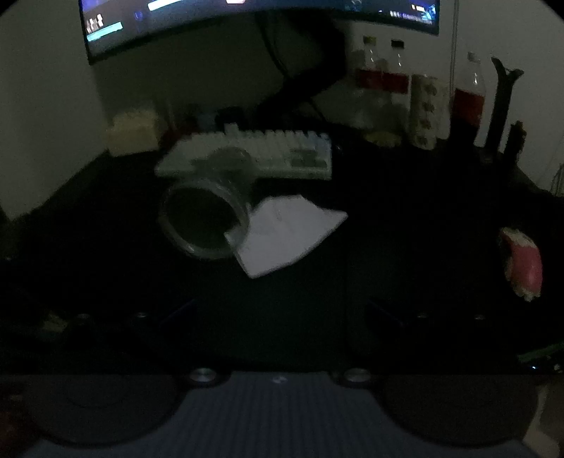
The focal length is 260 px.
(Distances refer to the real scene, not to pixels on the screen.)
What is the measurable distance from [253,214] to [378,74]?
42.3 cm

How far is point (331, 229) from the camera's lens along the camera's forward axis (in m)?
0.298

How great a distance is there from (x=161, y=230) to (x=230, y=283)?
13.5 cm

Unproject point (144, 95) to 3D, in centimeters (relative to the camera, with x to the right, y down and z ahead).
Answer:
(-38.1, -40.3, 58.6)

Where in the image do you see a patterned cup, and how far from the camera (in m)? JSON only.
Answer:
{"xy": [424, 108], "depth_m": 0.410}

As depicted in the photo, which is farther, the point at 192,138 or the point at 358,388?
the point at 192,138

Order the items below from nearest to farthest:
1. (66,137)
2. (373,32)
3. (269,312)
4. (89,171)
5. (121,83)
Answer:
(269,312), (373,32), (89,171), (121,83), (66,137)

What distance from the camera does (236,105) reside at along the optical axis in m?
0.601

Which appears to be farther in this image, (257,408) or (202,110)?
(202,110)

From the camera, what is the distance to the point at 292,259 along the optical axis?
0.882ft

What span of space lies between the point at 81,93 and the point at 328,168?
81.2 centimetres

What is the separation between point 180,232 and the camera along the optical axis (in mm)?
270

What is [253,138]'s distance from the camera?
0.455 meters

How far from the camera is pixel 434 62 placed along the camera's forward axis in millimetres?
440

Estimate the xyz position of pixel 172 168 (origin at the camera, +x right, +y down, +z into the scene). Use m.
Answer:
(-0.187, -0.123, 0.417)

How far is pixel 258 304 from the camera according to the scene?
23.2 cm

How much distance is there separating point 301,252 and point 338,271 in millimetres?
44

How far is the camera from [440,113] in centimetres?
40.2
